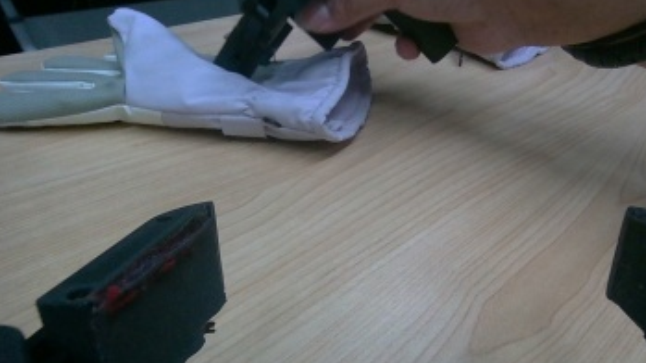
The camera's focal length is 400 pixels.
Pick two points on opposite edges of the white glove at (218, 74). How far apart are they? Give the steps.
True span ≈ 22.6 cm
Endpoints: (45, 67), (368, 81)
Span in the image = √((368 − 45)² + (81 − 67)²) = 323 px
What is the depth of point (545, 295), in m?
0.159
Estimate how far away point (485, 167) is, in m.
0.232
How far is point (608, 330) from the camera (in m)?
0.147
